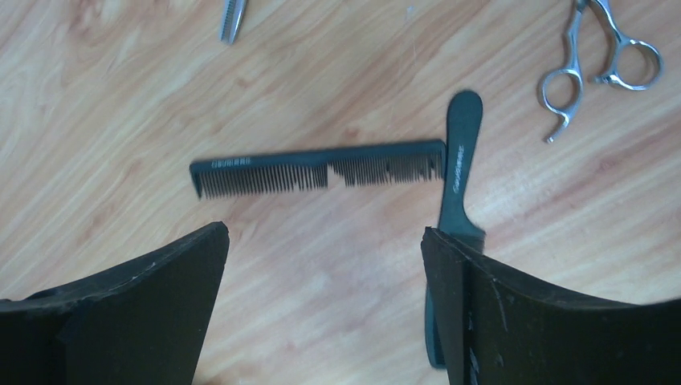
What's the lateral misalignment of the scissors relative to the jaws? (in centimeters)
=> Right: 16.4 cm
How far is the black comb near (405, 162) beyond where the jaws currently end, along the gripper axis? (in centimeters)
=> 8.1 cm
Give the along-axis distance from the fingertip plane to the scissors. (in centimeters)
=> 9.7 cm
